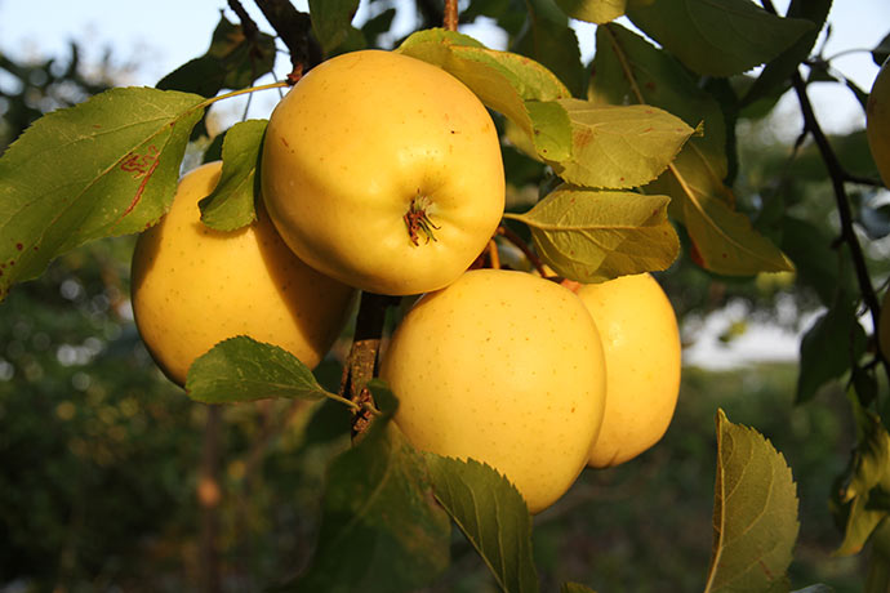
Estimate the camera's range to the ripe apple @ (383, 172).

32 cm.

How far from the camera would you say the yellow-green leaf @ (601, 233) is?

35 cm.

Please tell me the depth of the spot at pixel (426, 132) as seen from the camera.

32 cm.

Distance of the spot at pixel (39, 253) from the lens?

33 cm.

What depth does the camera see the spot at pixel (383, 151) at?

32 cm.

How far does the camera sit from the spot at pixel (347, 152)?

32 cm.

